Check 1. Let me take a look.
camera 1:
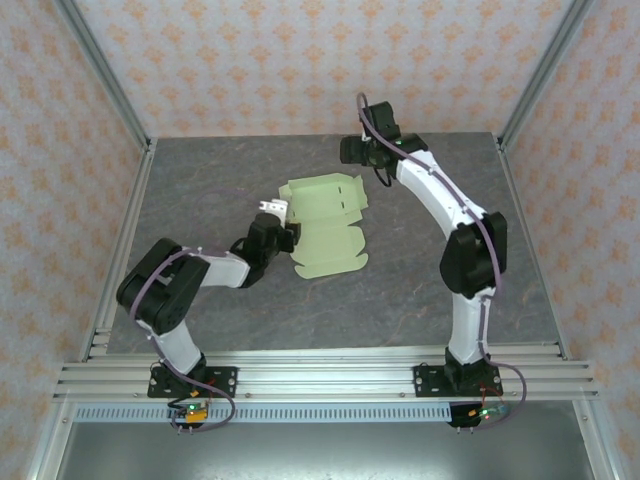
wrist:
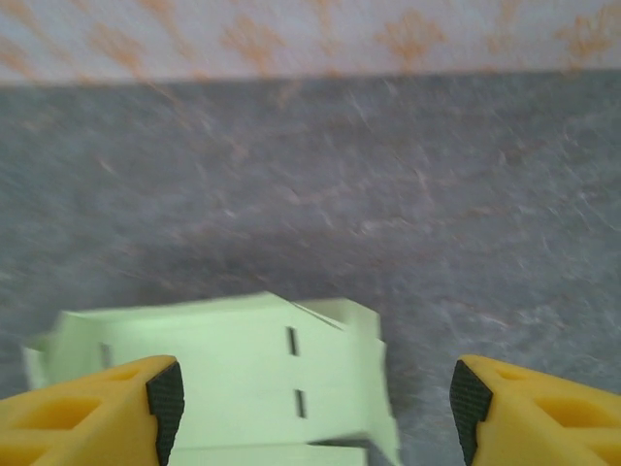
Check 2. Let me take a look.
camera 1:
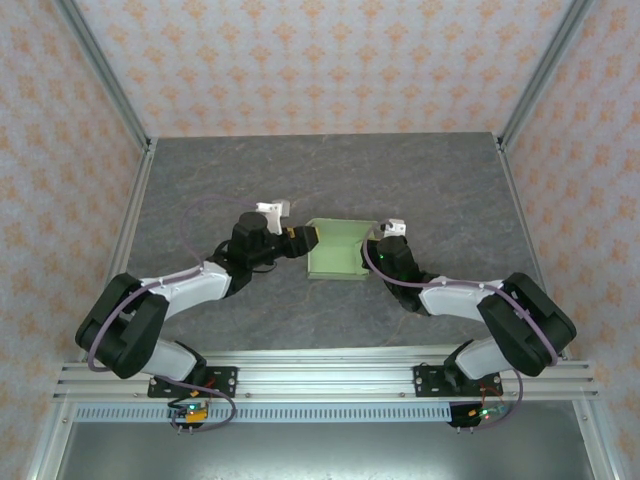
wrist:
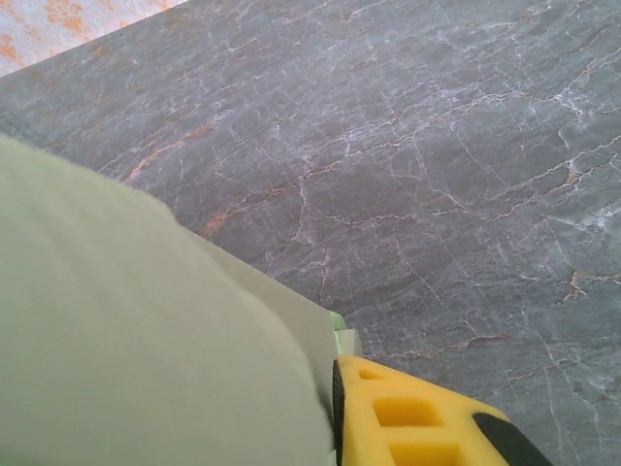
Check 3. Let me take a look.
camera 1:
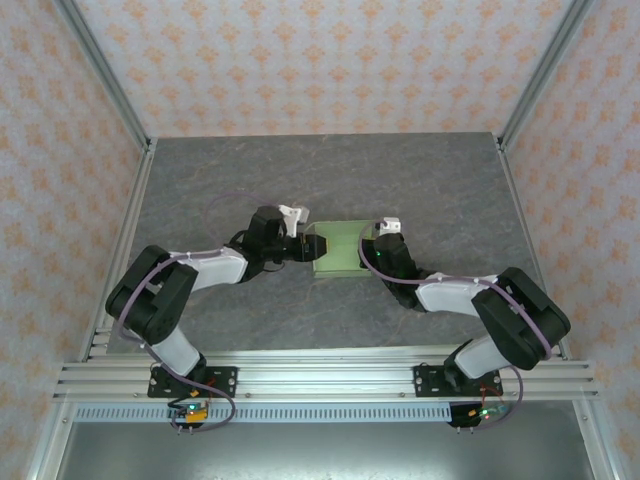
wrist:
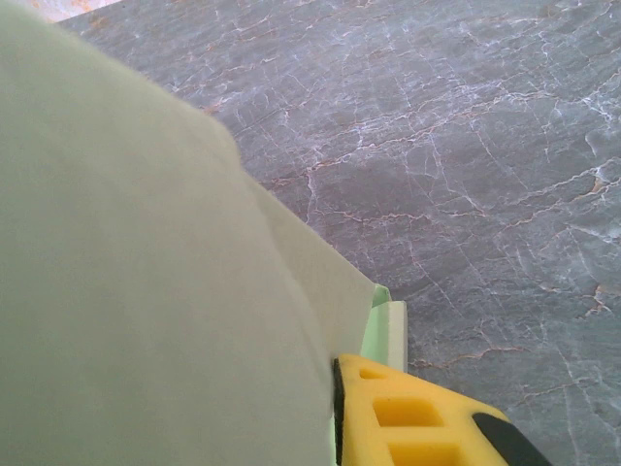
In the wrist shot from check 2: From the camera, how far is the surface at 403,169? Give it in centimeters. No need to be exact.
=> About 21 cm from the camera.
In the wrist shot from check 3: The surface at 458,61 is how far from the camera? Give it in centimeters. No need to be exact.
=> Approximately 23 cm.
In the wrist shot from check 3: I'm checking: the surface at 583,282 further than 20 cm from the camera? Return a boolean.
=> False
